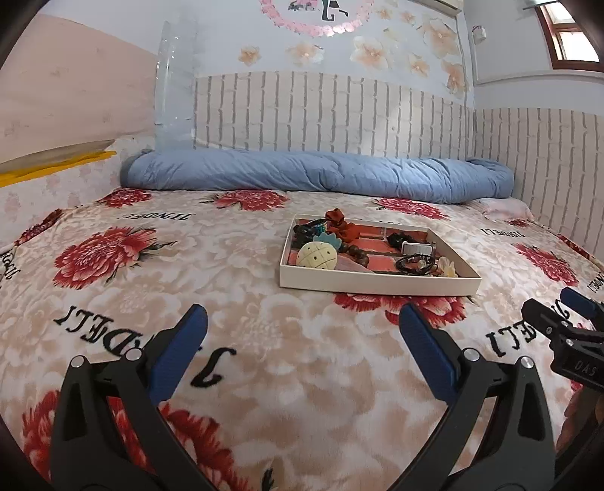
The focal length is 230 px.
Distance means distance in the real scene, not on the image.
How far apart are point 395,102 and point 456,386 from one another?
1.493m

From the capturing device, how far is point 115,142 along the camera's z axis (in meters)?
0.756

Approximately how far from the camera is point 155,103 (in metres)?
1.003

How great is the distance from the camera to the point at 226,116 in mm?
1165

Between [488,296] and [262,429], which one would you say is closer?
[262,429]

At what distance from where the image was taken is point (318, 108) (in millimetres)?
1170

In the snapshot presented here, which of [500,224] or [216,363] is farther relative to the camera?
[500,224]

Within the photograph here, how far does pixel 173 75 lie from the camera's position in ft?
3.288

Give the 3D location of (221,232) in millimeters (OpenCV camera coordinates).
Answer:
(-176, -18, 489)

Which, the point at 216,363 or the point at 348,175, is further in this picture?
the point at 348,175

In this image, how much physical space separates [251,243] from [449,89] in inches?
63.42

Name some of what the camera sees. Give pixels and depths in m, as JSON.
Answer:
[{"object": "yellow pineapple toy", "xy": [316, 256], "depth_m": 0.327}, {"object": "bed blanket", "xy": [234, 340], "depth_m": 0.226}, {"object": "cream tray", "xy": [377, 281], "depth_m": 0.304}, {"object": "long rolled blue quilt", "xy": [321, 177], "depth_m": 0.895}, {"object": "white strap", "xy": [417, 247], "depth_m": 0.406}, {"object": "rust-red scrunchie", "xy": [341, 225], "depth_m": 0.488}]

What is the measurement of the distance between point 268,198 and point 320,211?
209 mm

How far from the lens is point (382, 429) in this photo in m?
0.135

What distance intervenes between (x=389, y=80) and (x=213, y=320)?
1.487m

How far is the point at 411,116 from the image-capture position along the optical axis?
1.179 meters

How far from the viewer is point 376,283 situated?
0.306 m

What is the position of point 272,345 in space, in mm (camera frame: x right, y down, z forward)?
(-30, 110, 225)
